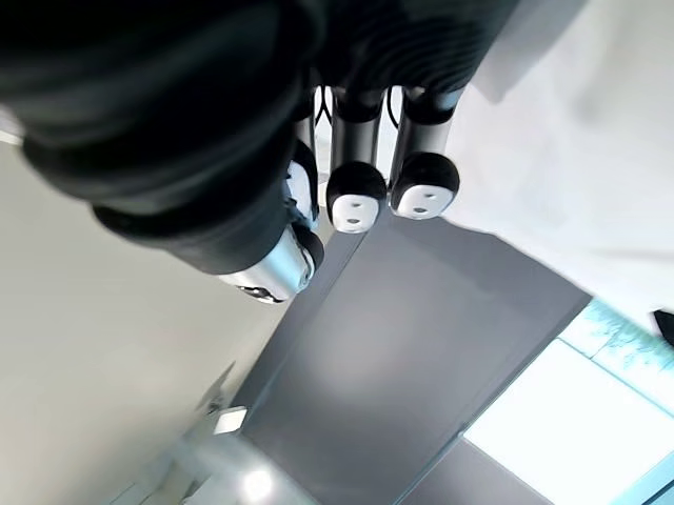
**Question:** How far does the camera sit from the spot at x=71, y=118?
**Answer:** 4.2 cm

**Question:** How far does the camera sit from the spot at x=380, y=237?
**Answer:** 149.0 cm

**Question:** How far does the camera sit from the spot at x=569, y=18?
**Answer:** 15.5 cm

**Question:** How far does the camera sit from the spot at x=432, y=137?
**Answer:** 11.8 cm

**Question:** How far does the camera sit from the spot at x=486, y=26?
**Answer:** 6.7 cm

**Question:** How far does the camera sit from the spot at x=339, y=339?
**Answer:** 160.5 cm

